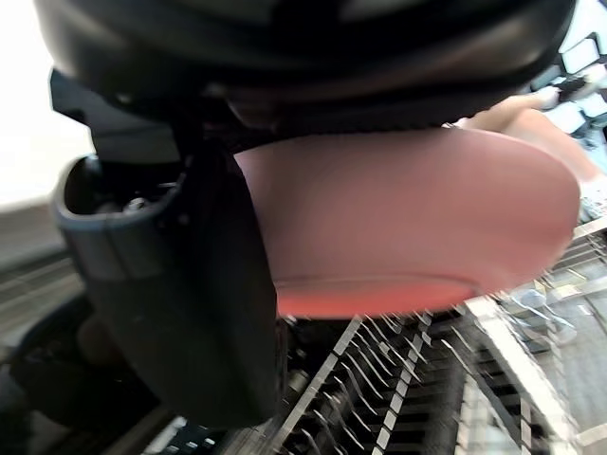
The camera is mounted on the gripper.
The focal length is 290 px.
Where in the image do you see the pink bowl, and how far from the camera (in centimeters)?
(409, 209), 8.1 centimeters
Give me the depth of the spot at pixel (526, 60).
Estimated at 4.8 centimeters.
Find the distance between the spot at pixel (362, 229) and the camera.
I'd say 8.1 centimeters.
